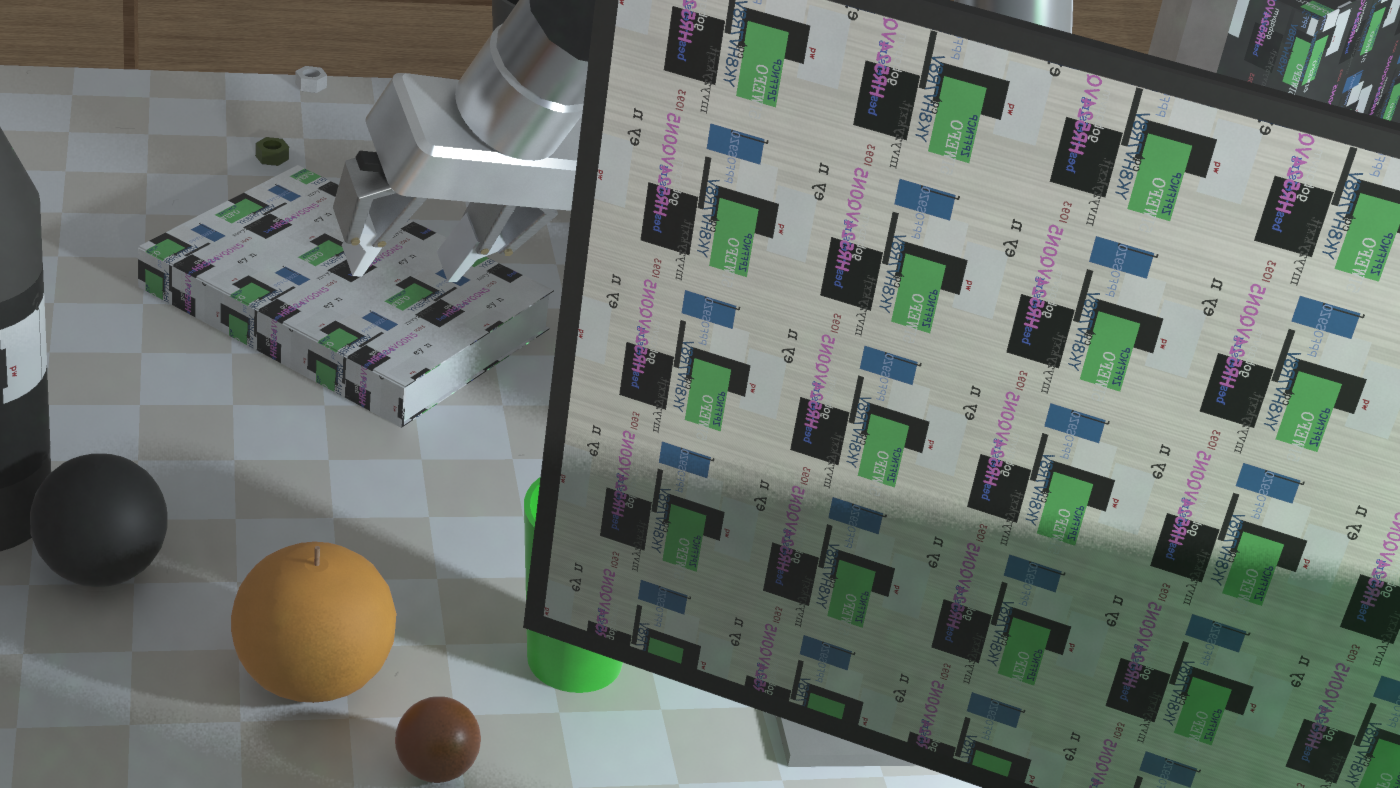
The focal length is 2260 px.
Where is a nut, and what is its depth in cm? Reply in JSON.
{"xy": [311, 79], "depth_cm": 157.8}
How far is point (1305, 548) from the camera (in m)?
0.83
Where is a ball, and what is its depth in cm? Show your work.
Position in the image: (98, 520)
Edges: (30, 520), (167, 520)
Span in pixels = 167 - 30 = 137 px
True span ~ 6.5 cm
Depth = focal length * true span / span in pixels = 2260 * 6.5 / 137 = 107.2 cm
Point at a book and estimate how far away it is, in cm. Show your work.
Position in the image: (332, 317)
Edges: (191, 219), (493, 366)
Span in pixels = sqrt((493 - 191)**2 + (366 - 219)**2) = 336 px
True span ~ 21.1 cm
Depth = focal length * true span / span in pixels = 2260 * 21.1 / 336 = 141.9 cm
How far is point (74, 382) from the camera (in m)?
1.27
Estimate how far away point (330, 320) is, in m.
1.31
